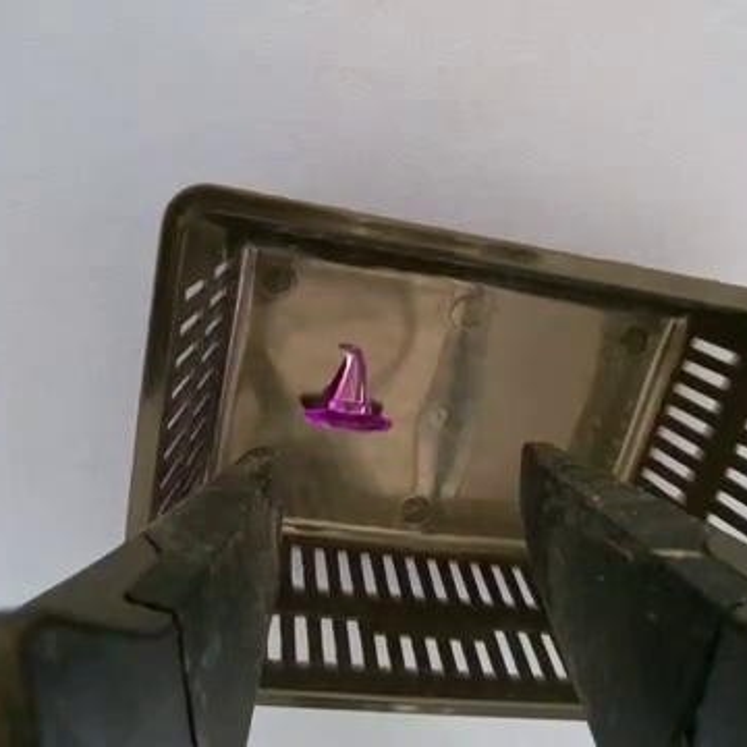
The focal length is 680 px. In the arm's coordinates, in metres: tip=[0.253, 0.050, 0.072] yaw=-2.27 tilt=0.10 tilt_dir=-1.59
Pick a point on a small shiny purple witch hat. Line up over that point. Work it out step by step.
Small shiny purple witch hat: at (341, 407)
Where the gripper would land: (354, 367)
Offset right in the image ≈ -0.004 m
Offset up in the image ≈ -0.010 m
Image right, in the arm's axes = (cos(yaw), sin(yaw)) = (cos(-2.27), sin(-2.27)) = (-0.644, -0.765)
Image up, in the arm's axes = (-sin(yaw), cos(yaw)) = (0.765, -0.644)
Move = offset right × image right + offset up × image up = -0.004 × (-0.644, -0.765) + (-0.010) × (0.765, -0.644) = (-0.005, 0.010) m
Goal = tip + move = (0.253, 0.050) + (-0.005, 0.010) = (0.248, 0.060) m
Length of the move = √((-0.005)² + 0.010²) = 0.011 m
Lined up to begin with (within 0.02 m)? 0.011 < 0.02, so yes
